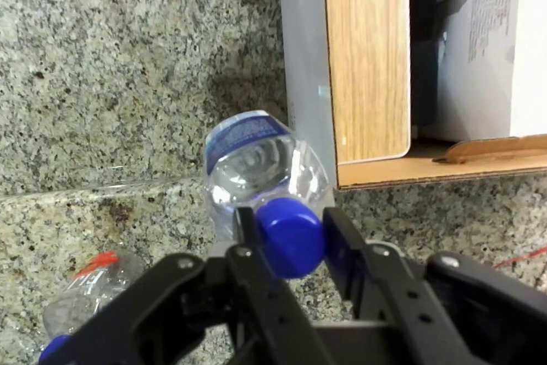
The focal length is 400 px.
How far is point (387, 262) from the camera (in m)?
0.123
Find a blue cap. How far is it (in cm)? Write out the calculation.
Location: (291, 237)
Edge pixels: (282, 198), (303, 276)
Apparent size = √((303 − 282)² + (276 − 198)²) = 81 px
Physical size ≈ 3.2 cm
Depth = focal length × physical size ÷ apparent size = 400 × 3.2 ÷ 81 = 15.8 cm
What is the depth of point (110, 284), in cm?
39.7
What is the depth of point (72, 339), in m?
0.089
